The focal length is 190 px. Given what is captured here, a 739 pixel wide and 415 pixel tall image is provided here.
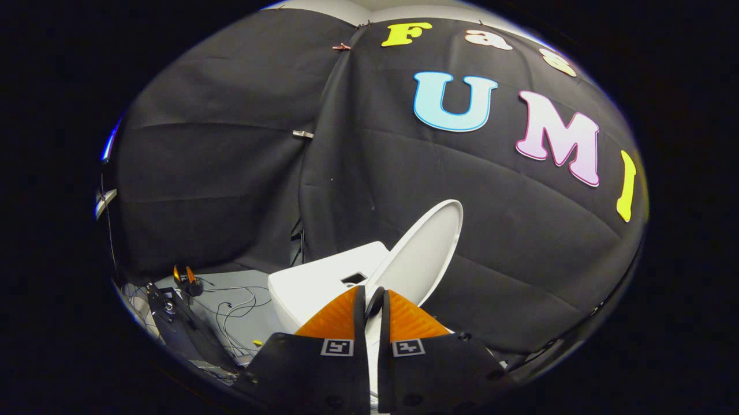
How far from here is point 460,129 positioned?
567 millimetres

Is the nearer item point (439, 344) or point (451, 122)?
point (439, 344)

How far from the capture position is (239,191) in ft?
2.495

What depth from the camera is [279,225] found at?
104.3 centimetres

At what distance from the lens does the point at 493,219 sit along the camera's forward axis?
0.553 metres

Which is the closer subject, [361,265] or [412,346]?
[412,346]

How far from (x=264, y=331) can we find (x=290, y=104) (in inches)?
51.98

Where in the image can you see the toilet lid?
(420, 253)

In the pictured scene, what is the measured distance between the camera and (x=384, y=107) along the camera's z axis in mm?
739

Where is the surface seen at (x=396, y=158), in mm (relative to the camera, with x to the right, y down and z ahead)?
(90, -272, 752)

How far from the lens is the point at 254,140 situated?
695 millimetres

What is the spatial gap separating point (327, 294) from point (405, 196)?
53.9 cm

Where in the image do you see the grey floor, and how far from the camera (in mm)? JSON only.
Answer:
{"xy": [242, 282], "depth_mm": 907}

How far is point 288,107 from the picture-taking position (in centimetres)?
71.8

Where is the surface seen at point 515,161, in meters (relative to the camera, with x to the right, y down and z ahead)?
(0.464, -0.204, 0.470)

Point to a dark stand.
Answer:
(174,323)

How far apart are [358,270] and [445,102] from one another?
739mm

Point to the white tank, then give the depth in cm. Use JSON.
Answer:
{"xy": [323, 279], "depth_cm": 38.0}

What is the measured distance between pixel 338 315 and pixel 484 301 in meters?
0.739

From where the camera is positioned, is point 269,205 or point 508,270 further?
point 269,205

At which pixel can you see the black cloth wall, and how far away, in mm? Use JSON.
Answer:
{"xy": [231, 144], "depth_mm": 616}

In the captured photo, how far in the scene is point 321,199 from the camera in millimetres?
1060
